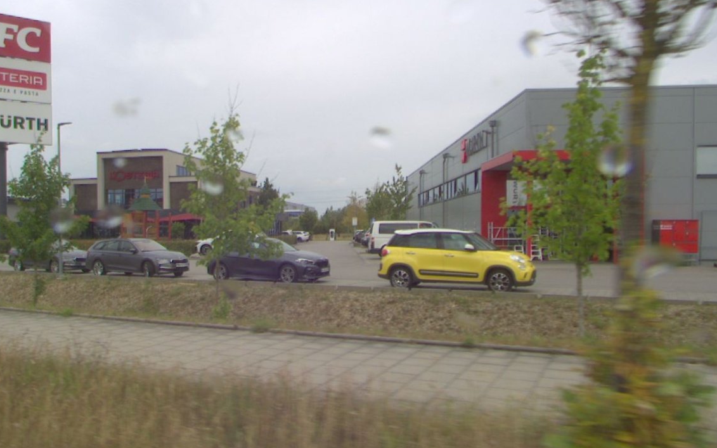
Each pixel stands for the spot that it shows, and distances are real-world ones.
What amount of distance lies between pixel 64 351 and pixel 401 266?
458 inches

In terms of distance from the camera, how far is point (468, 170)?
36.2 m

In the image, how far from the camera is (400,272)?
57.7 feet

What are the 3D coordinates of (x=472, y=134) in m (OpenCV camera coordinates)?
(6.11, -4.71, 35.37)

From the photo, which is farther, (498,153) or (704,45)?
(498,153)

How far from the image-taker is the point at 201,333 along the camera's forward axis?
8.54 meters

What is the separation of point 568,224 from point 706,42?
858 cm

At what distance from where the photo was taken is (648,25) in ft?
9.05

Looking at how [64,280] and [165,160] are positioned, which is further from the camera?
[165,160]

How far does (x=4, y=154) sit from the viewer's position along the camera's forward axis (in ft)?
165

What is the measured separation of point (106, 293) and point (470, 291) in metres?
12.3

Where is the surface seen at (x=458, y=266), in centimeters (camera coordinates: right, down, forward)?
(259, 110, 1712)

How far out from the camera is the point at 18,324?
9.32 metres

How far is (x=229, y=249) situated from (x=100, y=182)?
173 ft

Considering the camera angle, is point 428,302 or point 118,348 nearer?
point 118,348

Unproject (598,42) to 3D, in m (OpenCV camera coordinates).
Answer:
(1.06, -0.78, 2.98)

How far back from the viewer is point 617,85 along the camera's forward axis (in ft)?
9.43

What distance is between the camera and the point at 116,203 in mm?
61624

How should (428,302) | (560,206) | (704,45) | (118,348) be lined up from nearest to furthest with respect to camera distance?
1. (704,45)
2. (118,348)
3. (560,206)
4. (428,302)

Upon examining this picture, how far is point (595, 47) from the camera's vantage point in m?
2.76

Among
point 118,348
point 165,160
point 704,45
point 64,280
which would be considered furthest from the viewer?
point 165,160

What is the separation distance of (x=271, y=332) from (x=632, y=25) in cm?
654

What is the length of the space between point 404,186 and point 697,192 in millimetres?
19051
